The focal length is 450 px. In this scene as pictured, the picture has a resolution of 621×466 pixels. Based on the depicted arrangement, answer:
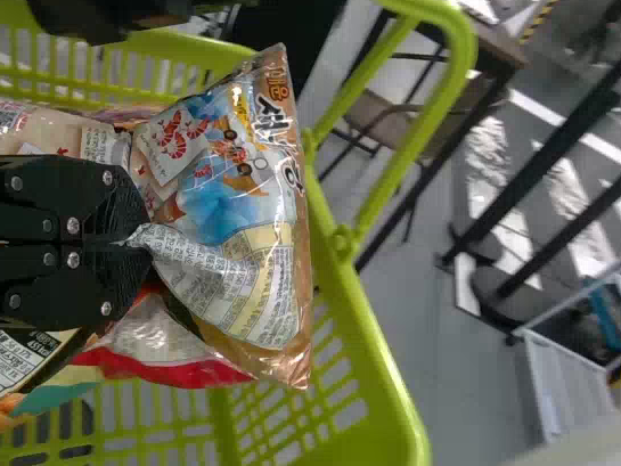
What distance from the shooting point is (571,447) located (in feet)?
0.592

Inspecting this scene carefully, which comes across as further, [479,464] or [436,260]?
[436,260]

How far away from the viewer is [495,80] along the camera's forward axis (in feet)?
3.392

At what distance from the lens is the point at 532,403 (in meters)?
1.674

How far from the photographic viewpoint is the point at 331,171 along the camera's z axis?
2139mm

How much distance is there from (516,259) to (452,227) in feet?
1.229

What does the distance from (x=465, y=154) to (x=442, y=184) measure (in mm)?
564

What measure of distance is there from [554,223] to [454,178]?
2.394 feet

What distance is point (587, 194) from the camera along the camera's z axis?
3.442 m

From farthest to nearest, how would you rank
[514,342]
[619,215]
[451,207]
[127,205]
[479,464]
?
[619,215] → [451,207] → [514,342] → [479,464] → [127,205]

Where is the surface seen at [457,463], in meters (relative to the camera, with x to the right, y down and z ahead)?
(0.458, 0.719, 1.387)

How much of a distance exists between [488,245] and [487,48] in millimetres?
1425

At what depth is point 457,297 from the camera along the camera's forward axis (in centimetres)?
194.0

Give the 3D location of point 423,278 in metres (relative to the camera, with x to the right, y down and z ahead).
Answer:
(0.487, 0.198, 1.952)

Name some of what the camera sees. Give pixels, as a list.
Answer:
- red band (169, 373)
- beige bag (17, 123)

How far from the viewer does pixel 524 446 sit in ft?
5.007

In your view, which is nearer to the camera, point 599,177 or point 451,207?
point 451,207

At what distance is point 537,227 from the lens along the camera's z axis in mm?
2712
